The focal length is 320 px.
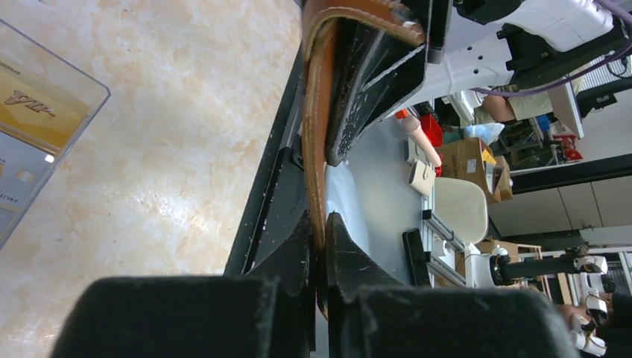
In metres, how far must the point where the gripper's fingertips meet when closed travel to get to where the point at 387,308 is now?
0.118

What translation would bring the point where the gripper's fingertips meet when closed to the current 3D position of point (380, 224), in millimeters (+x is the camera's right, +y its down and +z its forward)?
(133, 82, 578)

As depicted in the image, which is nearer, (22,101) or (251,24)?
(22,101)

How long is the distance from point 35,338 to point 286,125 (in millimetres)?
421

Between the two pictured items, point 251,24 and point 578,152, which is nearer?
point 251,24

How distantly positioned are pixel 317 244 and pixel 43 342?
311mm

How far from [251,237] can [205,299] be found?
1.480 feet

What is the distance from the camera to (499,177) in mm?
3196

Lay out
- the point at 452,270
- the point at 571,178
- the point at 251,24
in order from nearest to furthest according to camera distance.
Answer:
the point at 251,24 → the point at 452,270 → the point at 571,178

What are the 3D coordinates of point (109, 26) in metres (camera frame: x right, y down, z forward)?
(-0.246, -0.177, 0.370)

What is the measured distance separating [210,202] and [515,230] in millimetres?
4847

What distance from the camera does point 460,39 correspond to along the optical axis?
457 mm

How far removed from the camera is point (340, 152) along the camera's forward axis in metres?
0.146

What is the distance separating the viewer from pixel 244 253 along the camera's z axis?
1.481 feet

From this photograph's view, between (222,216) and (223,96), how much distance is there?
0.586 ft

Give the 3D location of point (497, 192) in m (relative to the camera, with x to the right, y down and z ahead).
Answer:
(1.833, 0.135, 3.330)

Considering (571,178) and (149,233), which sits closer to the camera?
(149,233)

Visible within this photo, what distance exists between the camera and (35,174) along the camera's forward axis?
283mm

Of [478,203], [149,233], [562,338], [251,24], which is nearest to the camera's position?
[562,338]

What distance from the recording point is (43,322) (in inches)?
10.81

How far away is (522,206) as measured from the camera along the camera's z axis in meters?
4.181

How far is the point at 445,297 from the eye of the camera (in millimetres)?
32

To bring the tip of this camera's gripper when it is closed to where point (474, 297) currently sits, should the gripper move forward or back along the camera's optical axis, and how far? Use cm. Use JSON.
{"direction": "back", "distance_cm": 11.7}

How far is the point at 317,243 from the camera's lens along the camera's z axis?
107 mm

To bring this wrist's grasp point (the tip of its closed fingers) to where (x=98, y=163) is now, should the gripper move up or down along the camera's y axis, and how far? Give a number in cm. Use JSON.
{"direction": "up", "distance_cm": 3.5}

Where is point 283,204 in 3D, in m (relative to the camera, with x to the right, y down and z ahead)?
(-0.061, 0.041, 0.518)

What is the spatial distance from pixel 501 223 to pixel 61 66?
16.255 ft
